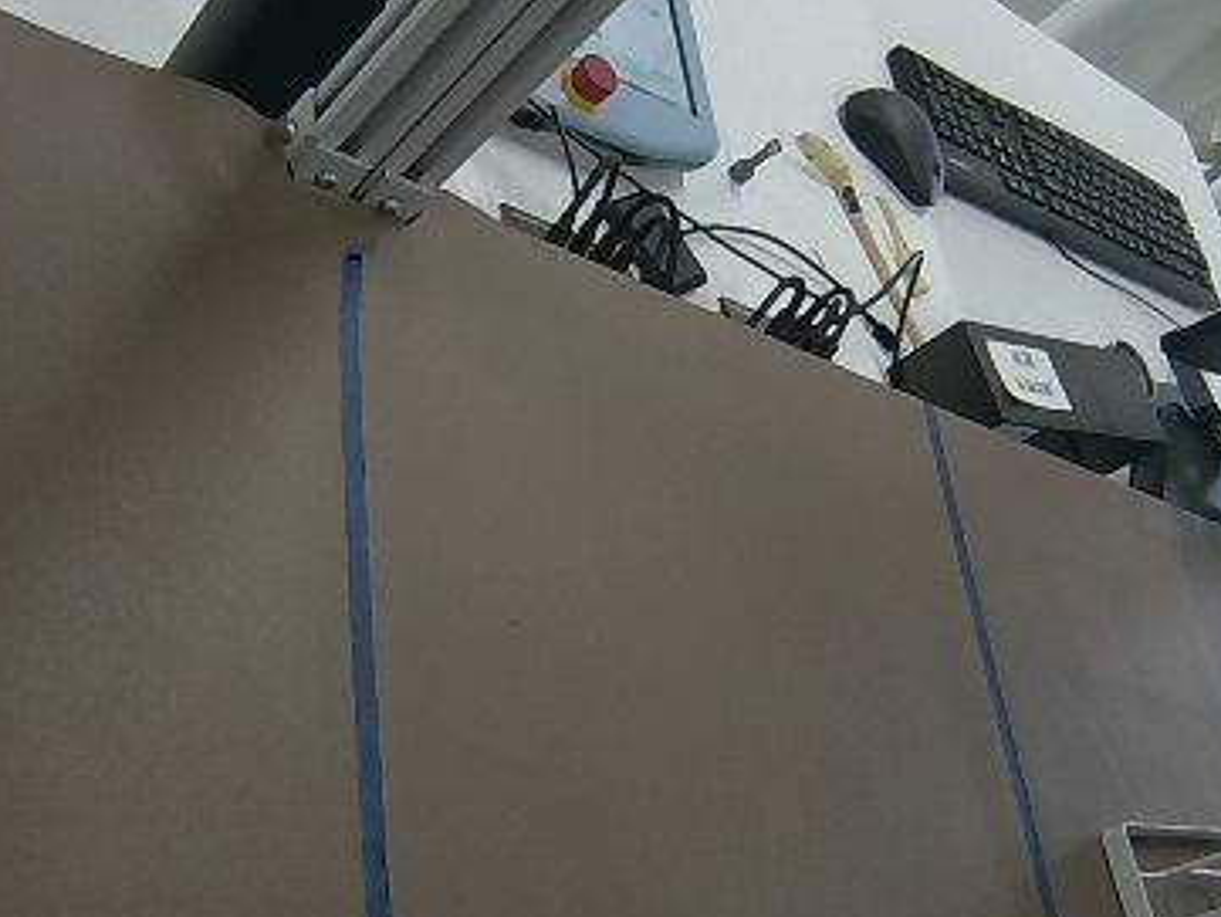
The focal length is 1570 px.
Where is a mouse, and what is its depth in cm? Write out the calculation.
Location: (881, 120)
Endpoints: (855, 91), (943, 185)
Apparent size = √((943 − 855)² + (185 − 91)²) = 129 px
Physical size ≈ 10.3 cm
Distance from the camera = focal length × physical size / apparent size = 1570 × 10.3 / 129 = 125.4 cm
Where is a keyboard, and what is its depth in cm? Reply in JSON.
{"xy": [1016, 167], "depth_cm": 136.8}
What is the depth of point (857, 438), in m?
0.855
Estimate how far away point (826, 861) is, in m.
0.687
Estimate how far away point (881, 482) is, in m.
0.848
